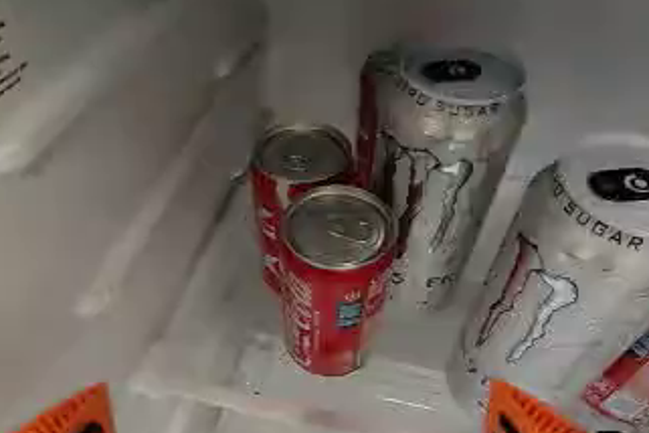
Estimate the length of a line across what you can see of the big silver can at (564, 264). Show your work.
Physical size ≈ 6.2 cm
Edges: (516, 216), (635, 335)
Size in the image = sqrt((635 - 516)^2 + (335 - 216)^2) = 168 px
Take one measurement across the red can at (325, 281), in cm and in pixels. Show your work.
Physical size ≈ 4.8 cm
Edges: (286, 281), (387, 281)
Size in the image = 387 - 286 = 101 px
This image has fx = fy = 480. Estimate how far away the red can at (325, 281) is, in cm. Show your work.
Depth = focal length * physical size / size in the image = 480 * 4.8 / 101 = 22.8 cm
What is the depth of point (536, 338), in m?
0.196
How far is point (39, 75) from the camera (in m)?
0.176
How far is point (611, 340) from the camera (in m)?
0.185
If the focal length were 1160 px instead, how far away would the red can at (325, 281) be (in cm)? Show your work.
Depth = focal length * physical size / size in the image = 1160 * 4.8 / 101 = 55.1 cm
